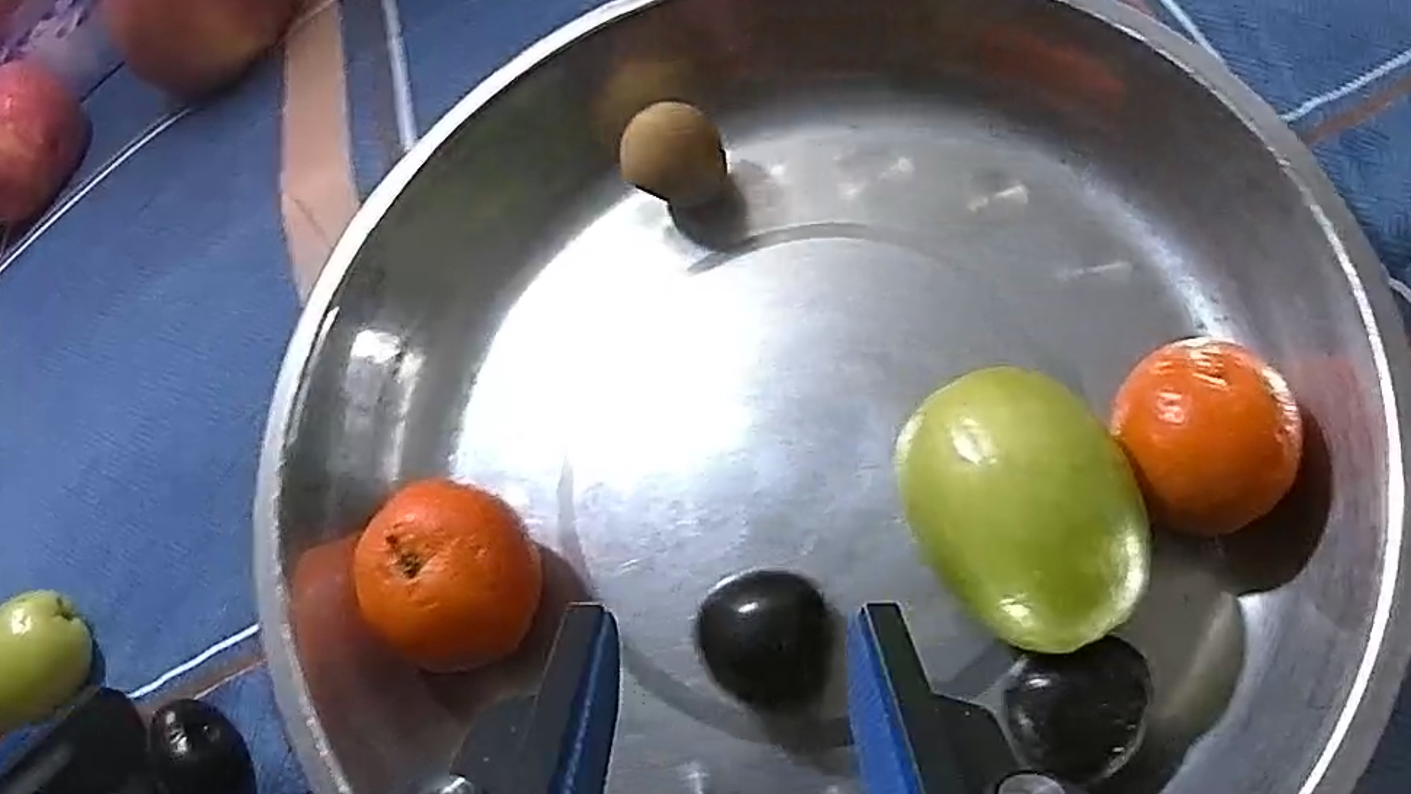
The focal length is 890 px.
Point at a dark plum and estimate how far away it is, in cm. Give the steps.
Pixel: (764, 637)
Edges: (710, 674), (831, 610)
Size in pixels = sqrt((831 - 710)^2 + (674 - 610)^2) = 137 px
True size: about 2.6 cm
Distance = focal length * true size / size in pixels = 890 * 2.6 / 137 = 16.9 cm
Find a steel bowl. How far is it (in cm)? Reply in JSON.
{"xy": [1369, 333], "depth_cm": 13.0}
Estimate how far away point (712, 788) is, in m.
0.164
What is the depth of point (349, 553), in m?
0.183
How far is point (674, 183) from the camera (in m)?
0.204
